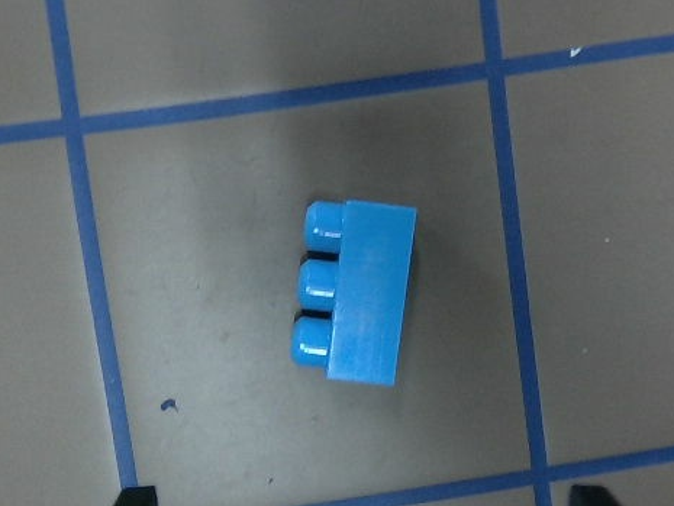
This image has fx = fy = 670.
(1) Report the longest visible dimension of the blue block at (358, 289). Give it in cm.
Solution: 9.5 cm
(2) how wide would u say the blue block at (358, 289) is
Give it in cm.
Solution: 5.6 cm
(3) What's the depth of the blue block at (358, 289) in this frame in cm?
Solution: 35.6 cm
